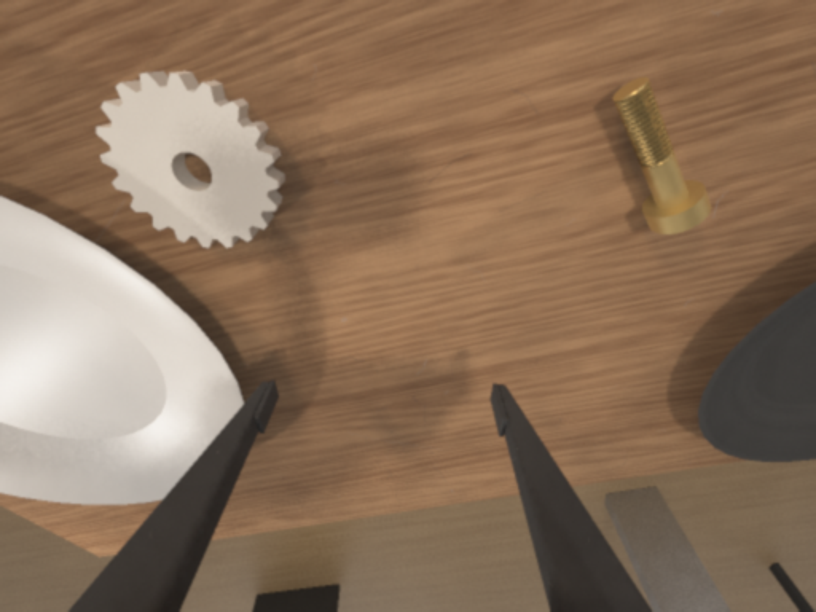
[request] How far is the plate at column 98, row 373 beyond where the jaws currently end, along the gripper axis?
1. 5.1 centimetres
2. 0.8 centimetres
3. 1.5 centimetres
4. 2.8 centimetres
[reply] 4.
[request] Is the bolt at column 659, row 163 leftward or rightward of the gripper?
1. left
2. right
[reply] 2.
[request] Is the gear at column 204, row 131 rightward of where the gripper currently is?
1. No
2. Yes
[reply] 1.
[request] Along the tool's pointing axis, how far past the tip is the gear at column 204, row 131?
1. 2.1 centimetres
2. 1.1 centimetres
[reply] 1.
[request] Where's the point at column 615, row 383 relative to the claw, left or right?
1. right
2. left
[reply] 1.
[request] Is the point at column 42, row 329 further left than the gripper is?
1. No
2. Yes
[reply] 2.
